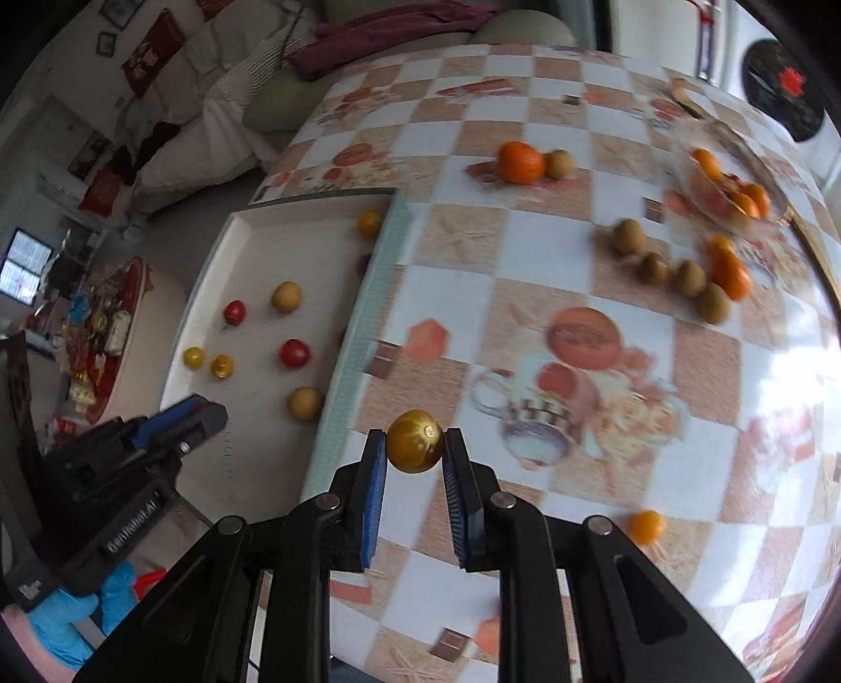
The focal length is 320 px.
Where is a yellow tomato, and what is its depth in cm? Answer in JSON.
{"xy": [414, 440], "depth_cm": 11.2}
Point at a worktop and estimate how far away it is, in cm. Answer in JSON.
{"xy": [525, 295], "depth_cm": 20.3}
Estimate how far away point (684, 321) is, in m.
0.16
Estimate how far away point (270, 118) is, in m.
0.70
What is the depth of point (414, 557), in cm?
17.8
